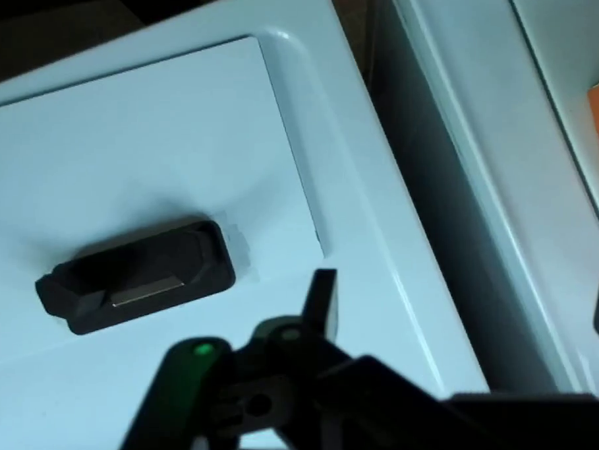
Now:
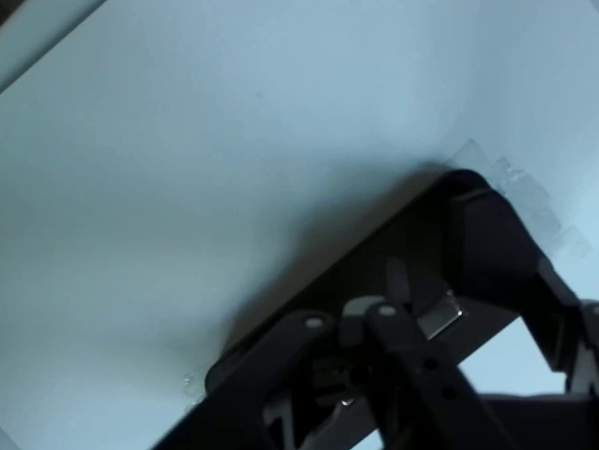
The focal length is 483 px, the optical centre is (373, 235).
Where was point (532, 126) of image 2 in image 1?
[253, 215]
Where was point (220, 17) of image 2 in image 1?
[133, 111]
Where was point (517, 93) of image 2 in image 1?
[252, 198]
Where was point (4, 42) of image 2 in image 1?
[29, 79]
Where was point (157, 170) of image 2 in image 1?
[74, 166]
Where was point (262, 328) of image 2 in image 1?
[89, 256]
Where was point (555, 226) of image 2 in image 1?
[247, 264]
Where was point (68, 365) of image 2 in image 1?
out of view
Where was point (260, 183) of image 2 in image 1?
[120, 190]
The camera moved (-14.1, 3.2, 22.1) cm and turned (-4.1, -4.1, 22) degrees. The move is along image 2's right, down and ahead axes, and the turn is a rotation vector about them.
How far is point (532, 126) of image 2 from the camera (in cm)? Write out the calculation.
Match in image 1: (253, 215)
Lens distortion: small
Corrected for the turn = (253, 215) rotated by (4.1, 4.1, -22) degrees = (283, 221)
Disparity in x = 283 − 532 = -249 px
Pixels from centre = 283 − 373 = -90 px
Depth = (focal length × move right − pixels from centre × move ahead) / disparity = (483 × (-14.1) − (-90) × 22.1) / (-249) = (-6810.3 − (-1989)) / (-249) = -4821.3 / (-249) = 19.4 cm
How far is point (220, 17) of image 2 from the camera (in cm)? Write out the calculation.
Match in image 1: (133, 111)
Lens distortion: small
Corrected for the turn = (133, 111) rotated by (4.1, 4.1, -22) degrees = (137, 171)
Disparity in y = 171 − 17 = 154 px
Pixels from centre = 171 − 235 = -64 px
Depth = (focal length × move down − pixels from centre × move ahead) / disparity = (483 × 3.2 − (-64) × 22.1) / 154 = (1545.6 − (-1414.4)) / 154 = 2960 / 154 = 19.2 cm
